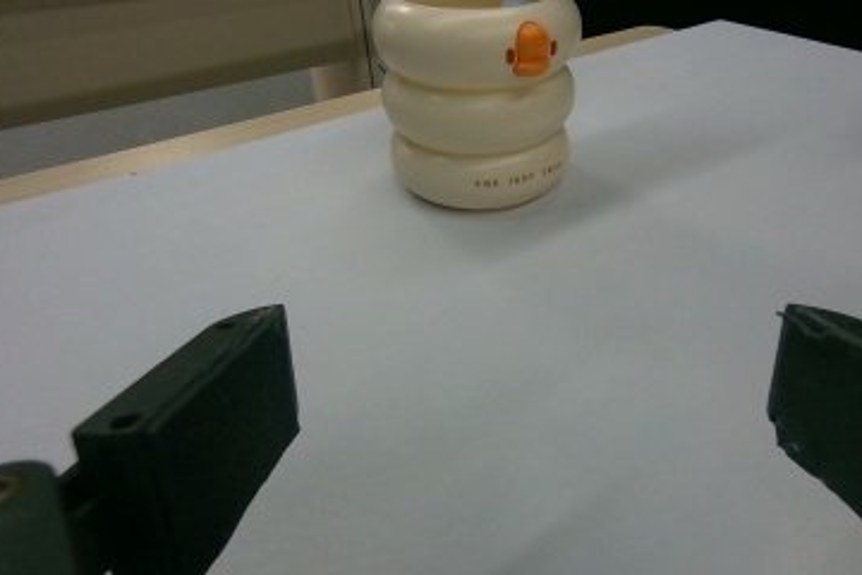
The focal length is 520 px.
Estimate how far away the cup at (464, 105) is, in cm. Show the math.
Real size ≈ 9.6 cm
Endpoints: (384, 105), (571, 105)
Size in the image = 571 − 384 = 187 px
Distance from the camera = focal length × real size ÷ size in the image = 520 × 9.6 ÷ 187 = 26.7 cm
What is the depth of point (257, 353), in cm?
7.3
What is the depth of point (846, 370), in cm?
7.7
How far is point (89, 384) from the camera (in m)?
0.197
